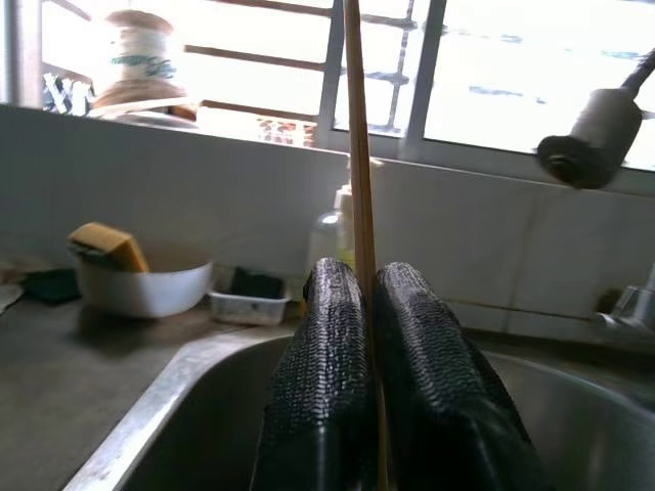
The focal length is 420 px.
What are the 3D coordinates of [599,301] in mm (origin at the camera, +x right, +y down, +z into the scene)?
(338, 75, 514)

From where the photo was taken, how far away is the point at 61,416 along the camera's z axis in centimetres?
26.7

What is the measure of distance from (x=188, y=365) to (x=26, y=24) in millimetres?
557

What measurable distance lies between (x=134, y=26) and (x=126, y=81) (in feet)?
0.267

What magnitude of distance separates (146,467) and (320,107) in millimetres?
478

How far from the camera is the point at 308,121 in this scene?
607 mm

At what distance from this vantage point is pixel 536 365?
0.453 meters

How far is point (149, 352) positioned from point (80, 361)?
0.171 ft

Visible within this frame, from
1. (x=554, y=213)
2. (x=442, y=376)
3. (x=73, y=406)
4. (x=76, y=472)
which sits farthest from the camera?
(x=554, y=213)

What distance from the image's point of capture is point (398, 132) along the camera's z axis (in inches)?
22.39

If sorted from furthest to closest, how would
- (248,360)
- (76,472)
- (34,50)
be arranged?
1. (34,50)
2. (248,360)
3. (76,472)

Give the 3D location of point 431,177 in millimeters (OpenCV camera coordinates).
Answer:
(124, -76, 497)

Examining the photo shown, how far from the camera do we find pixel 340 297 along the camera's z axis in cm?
7.8

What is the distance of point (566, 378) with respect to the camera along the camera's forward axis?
0.434 metres

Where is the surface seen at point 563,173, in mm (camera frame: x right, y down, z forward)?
(154, -44, 269)

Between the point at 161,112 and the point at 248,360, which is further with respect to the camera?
the point at 161,112

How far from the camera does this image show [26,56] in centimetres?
58.8

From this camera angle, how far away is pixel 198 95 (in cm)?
66.4

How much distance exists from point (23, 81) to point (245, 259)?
42.2 centimetres

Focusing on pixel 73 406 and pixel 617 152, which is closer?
pixel 617 152

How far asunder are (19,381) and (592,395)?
1.657 ft

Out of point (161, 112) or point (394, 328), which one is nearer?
point (394, 328)

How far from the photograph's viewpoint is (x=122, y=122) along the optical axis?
49.2 centimetres
